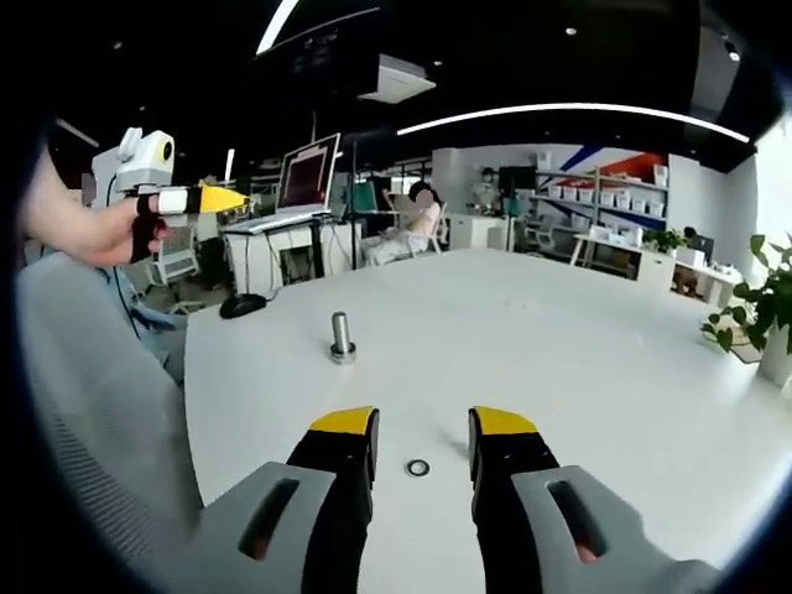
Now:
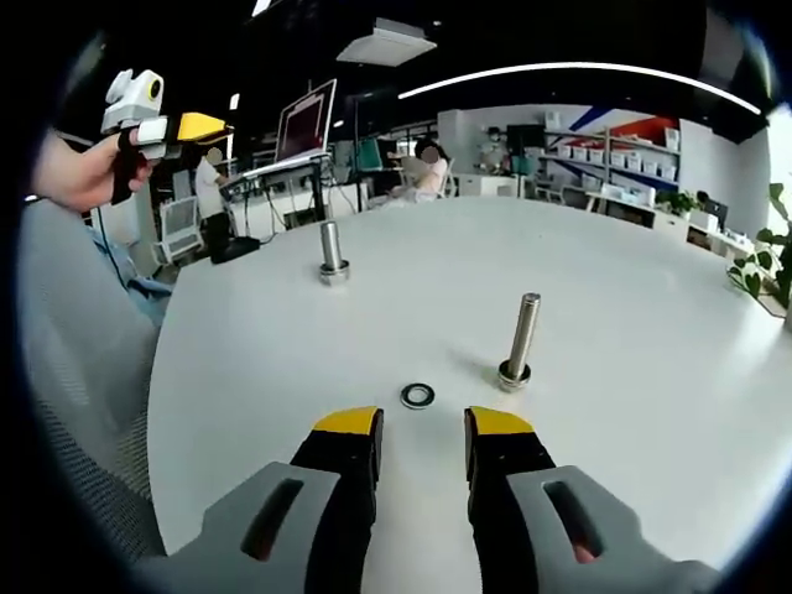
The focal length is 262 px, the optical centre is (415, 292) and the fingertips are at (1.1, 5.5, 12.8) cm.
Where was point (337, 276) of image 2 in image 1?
[346, 358]
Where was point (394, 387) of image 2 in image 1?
[400, 461]
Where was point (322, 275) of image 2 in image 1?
[332, 355]
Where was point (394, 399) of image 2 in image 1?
[400, 469]
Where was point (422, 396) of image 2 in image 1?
[421, 469]
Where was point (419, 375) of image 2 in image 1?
[419, 451]
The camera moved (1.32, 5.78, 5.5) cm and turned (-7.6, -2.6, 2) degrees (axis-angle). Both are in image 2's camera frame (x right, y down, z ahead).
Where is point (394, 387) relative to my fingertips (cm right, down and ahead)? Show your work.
In image 1: (400, 461)
Lens distortion: too large to triangulate
Depth by eye: about 14.2 cm
Right of the camera: about -1.2 cm
Down from the camera: about 5.4 cm
Offset = (right, down, depth) - fingertips = (-1.2, 5.4, 14.2) - (1.1, 5.5, 12.8) = (-2.3, -0.1, 1.4) cm
Is that point where the fingertips would close? maybe
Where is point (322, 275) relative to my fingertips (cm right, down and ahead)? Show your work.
In image 1: (332, 355)
Lens distortion: too large to triangulate
Depth by eye: about 26.8 cm
Right of the camera: about -9.9 cm
Down from the camera: about -1.9 cm
Offset = (right, down, depth) - fingertips = (-9.9, -1.9, 26.8) - (1.1, 5.5, 12.8) = (-11.0, -7.4, 14.0) cm
Is that point where the fingertips would close? no
